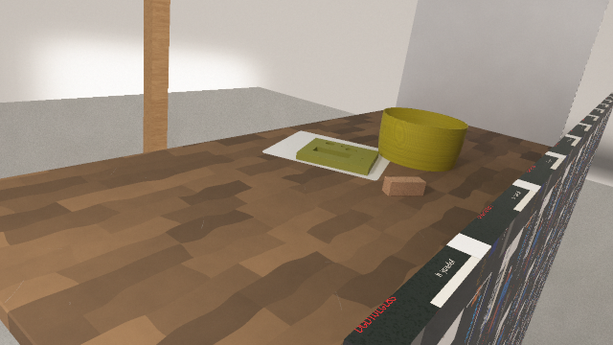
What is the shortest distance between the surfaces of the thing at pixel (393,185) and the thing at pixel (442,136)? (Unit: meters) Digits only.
0.16
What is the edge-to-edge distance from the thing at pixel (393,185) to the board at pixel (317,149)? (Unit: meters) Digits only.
0.09
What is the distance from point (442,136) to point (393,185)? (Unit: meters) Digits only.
0.27
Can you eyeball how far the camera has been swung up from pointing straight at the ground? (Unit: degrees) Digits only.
70
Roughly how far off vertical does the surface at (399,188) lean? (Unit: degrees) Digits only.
0
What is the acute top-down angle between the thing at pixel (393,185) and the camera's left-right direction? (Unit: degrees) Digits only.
18
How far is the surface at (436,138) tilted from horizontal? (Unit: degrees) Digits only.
89
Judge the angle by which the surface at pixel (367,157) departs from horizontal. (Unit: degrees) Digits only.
1
